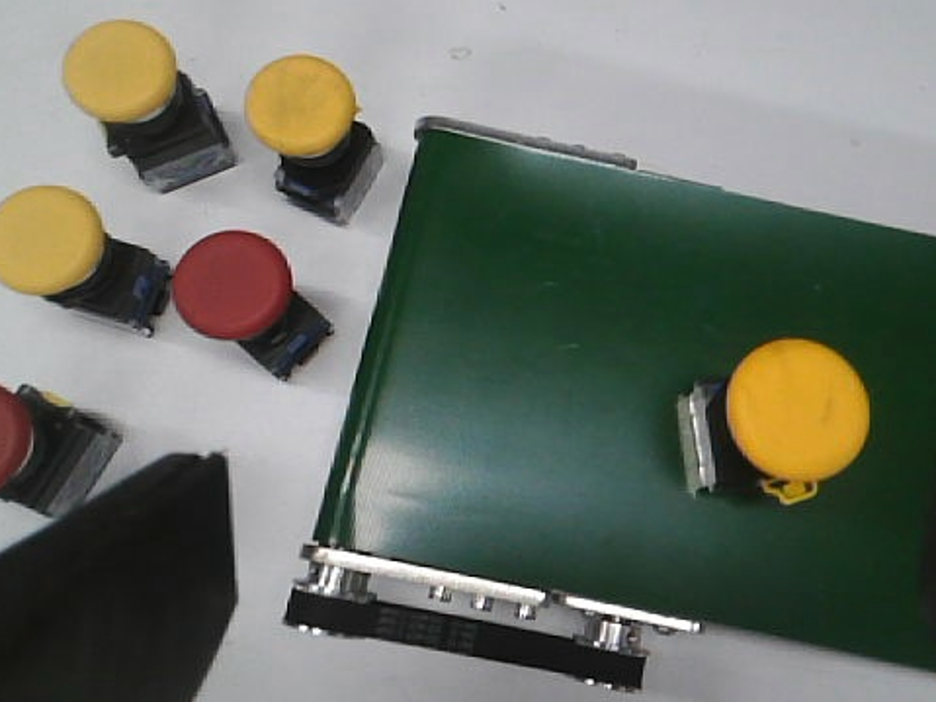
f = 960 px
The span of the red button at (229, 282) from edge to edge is 38 mm.
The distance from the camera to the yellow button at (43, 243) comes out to 317 mm.
